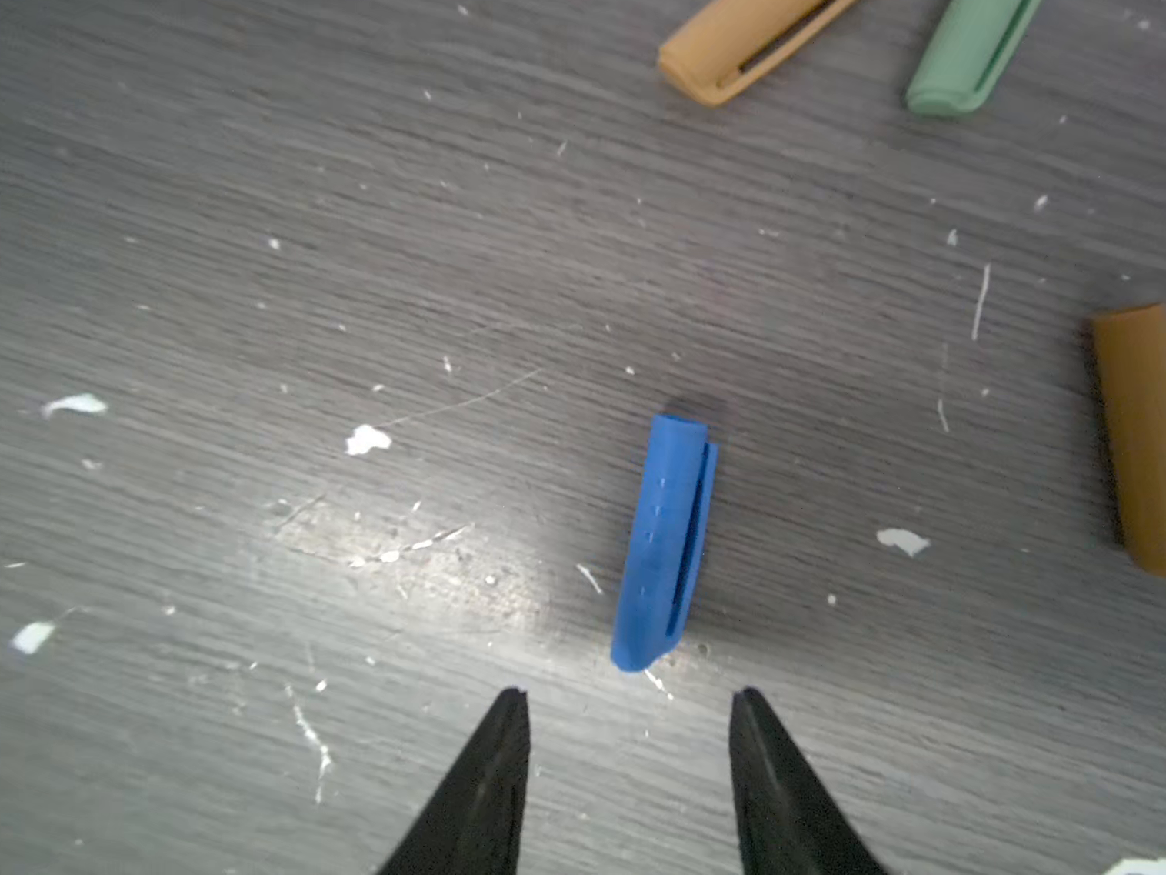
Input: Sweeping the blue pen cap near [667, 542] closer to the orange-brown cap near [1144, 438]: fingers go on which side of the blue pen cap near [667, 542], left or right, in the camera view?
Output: left
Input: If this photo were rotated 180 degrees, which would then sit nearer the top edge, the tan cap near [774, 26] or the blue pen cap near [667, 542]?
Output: the blue pen cap
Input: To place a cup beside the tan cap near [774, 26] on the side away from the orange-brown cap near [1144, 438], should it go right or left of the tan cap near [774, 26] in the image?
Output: left
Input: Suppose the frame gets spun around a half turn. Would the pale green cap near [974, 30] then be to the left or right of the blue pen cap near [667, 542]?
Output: left
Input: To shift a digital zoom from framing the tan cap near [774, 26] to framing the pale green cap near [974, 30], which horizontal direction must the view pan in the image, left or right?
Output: right
